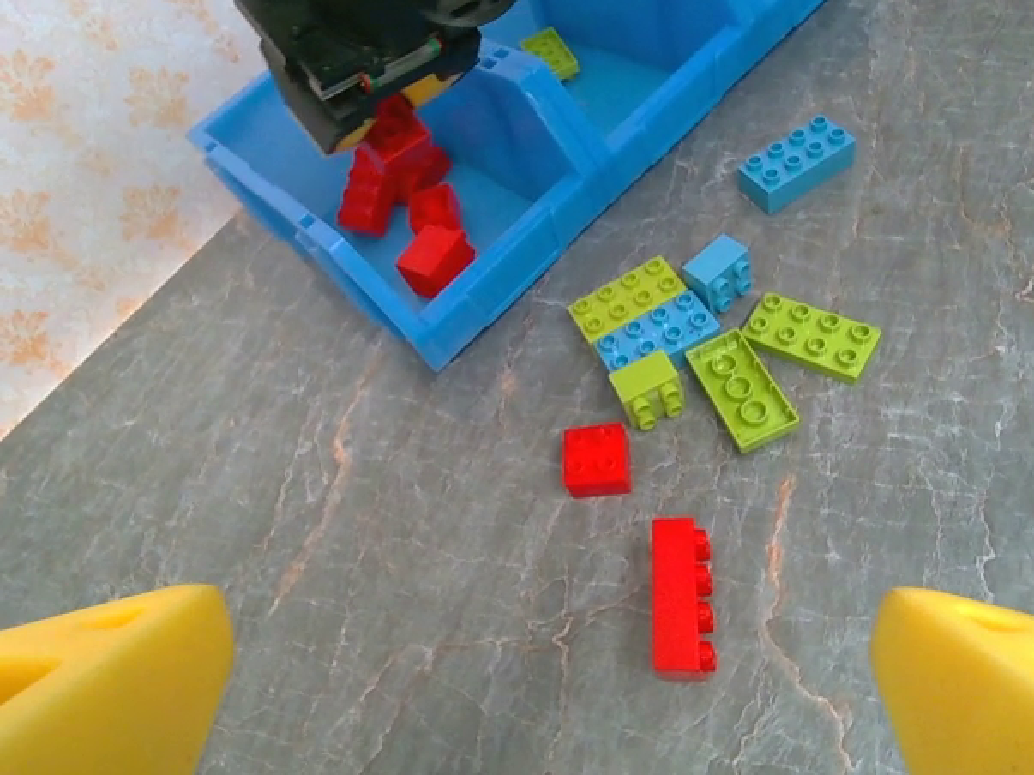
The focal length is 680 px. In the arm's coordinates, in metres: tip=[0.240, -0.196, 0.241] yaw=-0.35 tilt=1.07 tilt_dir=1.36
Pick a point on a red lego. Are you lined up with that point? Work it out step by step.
Red lego: at (683, 657)
Spot straight below the gripper: (701, 755)
Offset right in the image ≈ 0.000 m
Offset up in the image ≈ 0.032 m
Image right, in the arm's axes = (cos(yaw), sin(yaw)) = (cos(-0.35), sin(-0.35)) = (0.939, -0.343)
Image up, in the arm's axes = (-sin(yaw), cos(yaw)) = (0.343, 0.939)
Move = offset right × image right + offset up × image up = 0.000 × (0.939, -0.343) + 0.032 × (0.343, 0.939) = (0.011, 0.030) m
Goal = tip + move = (0.240, -0.196) + (0.011, 0.030) = (0.251, -0.166) m
Distance to move = √(0.011² + 0.030²) = 0.032 m
Lined up (within 0.02 m)? 0.032 ≥ 0.02, so no
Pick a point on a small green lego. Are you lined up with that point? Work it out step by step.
Small green lego: at (751, 405)
Spot straight below the gripper: (701, 755)
Offset right in the image ≈ 0.047 m
Offset up in the image ≈ 0.154 m
Image right, in the arm's axes = (cos(yaw), sin(yaw)) = (cos(-0.35), sin(-0.35)) = (0.939, -0.343)
Image up, in the arm's axes = (-sin(yaw), cos(yaw)) = (0.343, 0.939)
Move = offset right × image right + offset up × image up = 0.047 × (0.939, -0.343) + 0.154 × (0.343, 0.939) = (0.097, 0.128) m
Goal = tip + move = (0.240, -0.196) + (0.097, 0.128) = (0.337, -0.068) m
Distance to move = √(0.097² + 0.128²) = 0.161 m
Lined up (within 0.02 m)? 0.161 ≥ 0.02, so no
